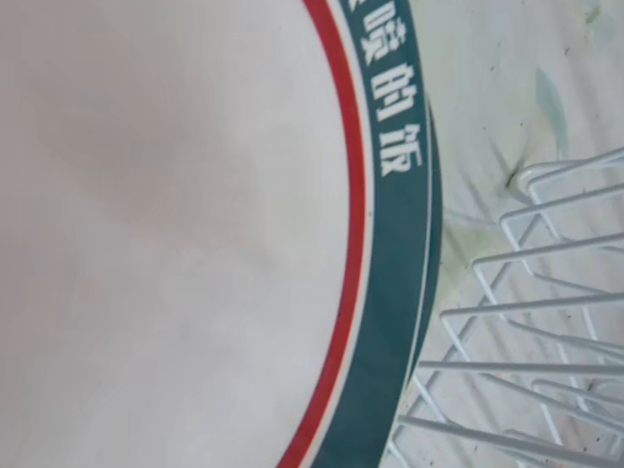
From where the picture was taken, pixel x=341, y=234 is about 0.19 m away.
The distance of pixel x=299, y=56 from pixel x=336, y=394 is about 0.10 m.
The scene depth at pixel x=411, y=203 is 0.20 m.
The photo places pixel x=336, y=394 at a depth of 0.19 m.
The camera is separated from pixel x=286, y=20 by 0.16 m.
